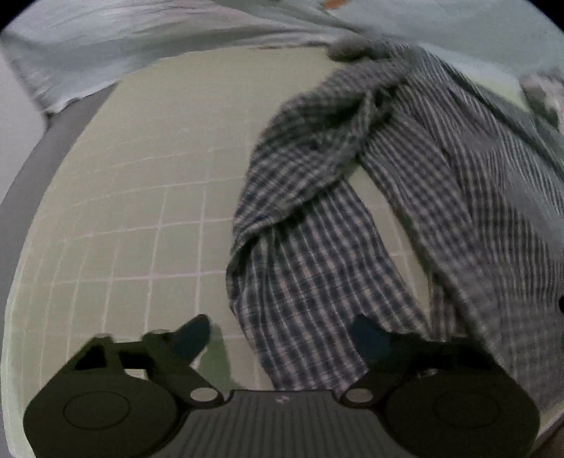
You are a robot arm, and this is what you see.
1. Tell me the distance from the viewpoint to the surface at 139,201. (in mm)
approximately 230 mm
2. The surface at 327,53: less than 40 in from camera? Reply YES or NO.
YES
